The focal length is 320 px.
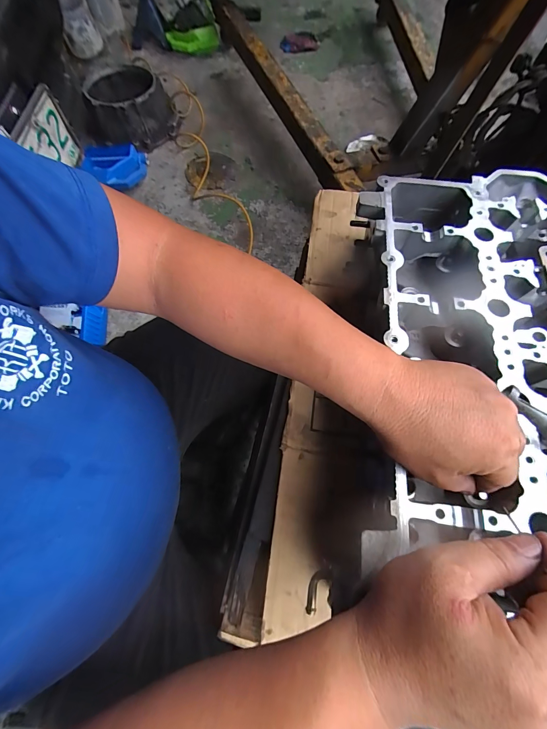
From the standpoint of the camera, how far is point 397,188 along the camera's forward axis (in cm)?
38.7

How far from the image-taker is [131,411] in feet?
1.064

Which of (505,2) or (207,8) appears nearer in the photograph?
(505,2)

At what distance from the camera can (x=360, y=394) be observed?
230mm

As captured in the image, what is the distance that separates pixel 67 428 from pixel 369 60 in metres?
1.650

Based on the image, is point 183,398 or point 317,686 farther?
point 183,398

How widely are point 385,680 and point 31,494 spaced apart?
23.5 cm

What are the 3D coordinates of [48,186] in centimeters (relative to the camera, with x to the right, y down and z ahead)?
(-14.6, -11.6, 20.1)

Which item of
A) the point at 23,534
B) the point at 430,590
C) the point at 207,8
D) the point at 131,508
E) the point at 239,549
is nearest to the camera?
the point at 430,590

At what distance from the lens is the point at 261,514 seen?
372 mm

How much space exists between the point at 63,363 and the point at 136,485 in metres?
0.132

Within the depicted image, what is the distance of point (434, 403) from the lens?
22.0cm

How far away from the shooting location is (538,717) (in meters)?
0.146

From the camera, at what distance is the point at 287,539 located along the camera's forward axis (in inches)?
14.33

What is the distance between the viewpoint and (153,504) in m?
0.322

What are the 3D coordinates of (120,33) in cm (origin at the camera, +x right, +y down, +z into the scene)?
(-62.2, -135.0, 123.4)

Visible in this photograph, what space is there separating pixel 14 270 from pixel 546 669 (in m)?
0.355

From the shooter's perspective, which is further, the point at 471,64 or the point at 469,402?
the point at 471,64

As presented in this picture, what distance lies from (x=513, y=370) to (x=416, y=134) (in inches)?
35.94

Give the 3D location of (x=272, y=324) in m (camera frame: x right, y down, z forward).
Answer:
(-0.001, -0.031, 0.242)

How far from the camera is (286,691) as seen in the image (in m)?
0.187

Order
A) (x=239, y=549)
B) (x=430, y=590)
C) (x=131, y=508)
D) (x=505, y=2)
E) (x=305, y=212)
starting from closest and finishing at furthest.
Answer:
1. (x=430, y=590)
2. (x=131, y=508)
3. (x=239, y=549)
4. (x=505, y=2)
5. (x=305, y=212)

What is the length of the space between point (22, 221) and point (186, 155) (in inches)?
46.37
